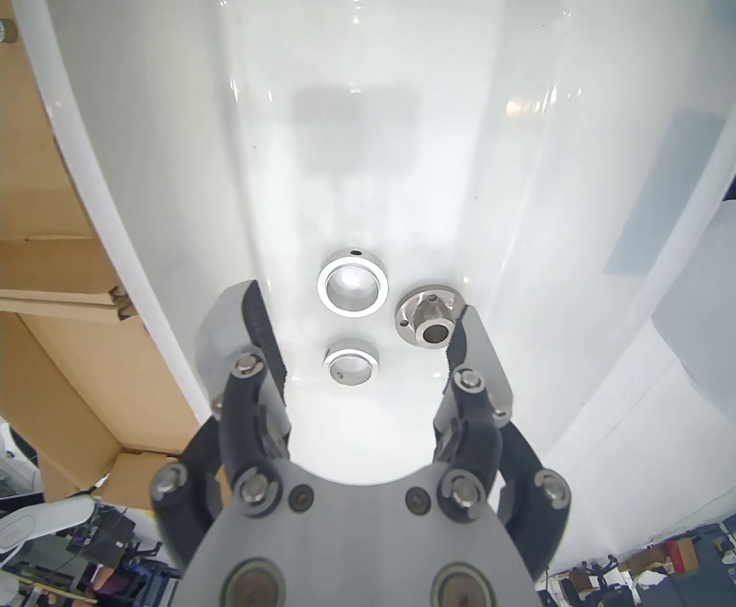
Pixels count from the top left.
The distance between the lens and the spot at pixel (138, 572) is 2973 mm.
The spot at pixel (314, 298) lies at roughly 211 mm from the camera.
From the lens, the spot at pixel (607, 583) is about 3191 mm away.
